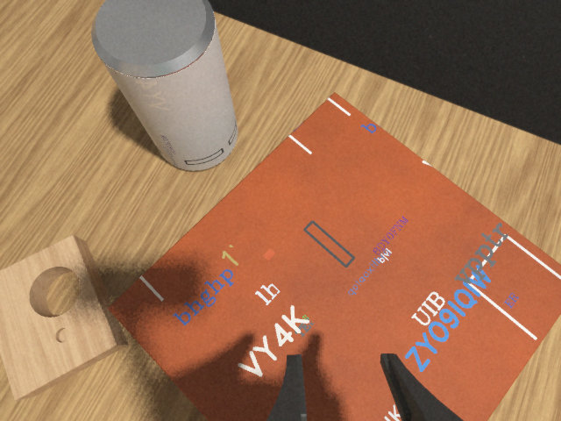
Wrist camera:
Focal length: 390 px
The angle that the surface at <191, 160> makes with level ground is 90°.
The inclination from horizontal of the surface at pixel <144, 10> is 0°.
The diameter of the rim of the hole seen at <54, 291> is 1.3 inches.
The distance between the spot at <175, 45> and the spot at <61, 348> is 7.8 inches.
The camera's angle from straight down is 19°.
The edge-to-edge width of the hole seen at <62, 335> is 0.3 inches.
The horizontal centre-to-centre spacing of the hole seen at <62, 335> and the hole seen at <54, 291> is 1.2 inches.
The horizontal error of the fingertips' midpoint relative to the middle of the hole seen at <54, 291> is 7.0 inches.
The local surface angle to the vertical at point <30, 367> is 90°.
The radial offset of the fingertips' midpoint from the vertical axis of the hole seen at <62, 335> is 6.5 inches.
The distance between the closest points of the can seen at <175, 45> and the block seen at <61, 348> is 3.3 inches.
